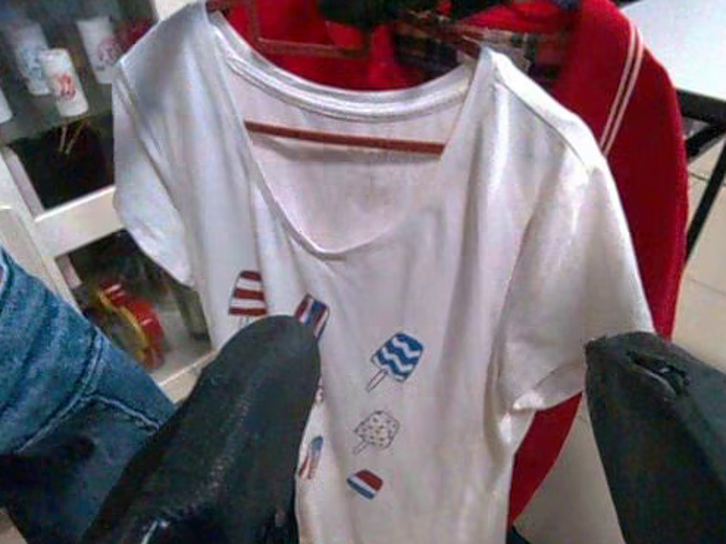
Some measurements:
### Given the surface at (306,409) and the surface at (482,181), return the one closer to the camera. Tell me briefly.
The surface at (306,409), I think.

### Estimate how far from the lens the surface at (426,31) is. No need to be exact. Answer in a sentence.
It's about 15 in away.

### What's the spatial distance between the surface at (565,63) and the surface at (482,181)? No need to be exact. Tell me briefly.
Roughly 4 in in a straight line.

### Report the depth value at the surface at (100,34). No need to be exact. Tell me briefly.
Roughly 33 in from the viewpoint.

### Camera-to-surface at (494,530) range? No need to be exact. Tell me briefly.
Maybe 22 in.

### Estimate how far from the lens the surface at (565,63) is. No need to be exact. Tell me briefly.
About 15 in.

